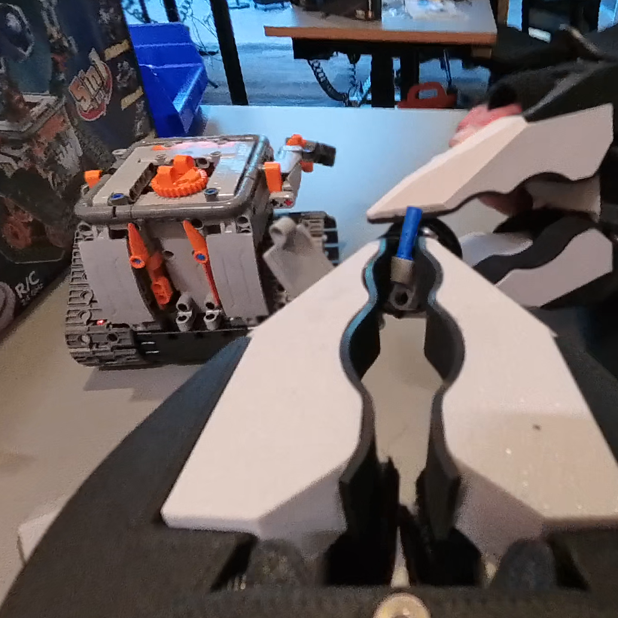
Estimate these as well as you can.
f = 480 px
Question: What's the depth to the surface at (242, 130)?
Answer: 65.1 cm

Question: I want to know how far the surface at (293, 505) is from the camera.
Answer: 6.8 cm

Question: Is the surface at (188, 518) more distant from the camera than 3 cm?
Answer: yes

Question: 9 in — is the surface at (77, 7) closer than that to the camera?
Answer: no

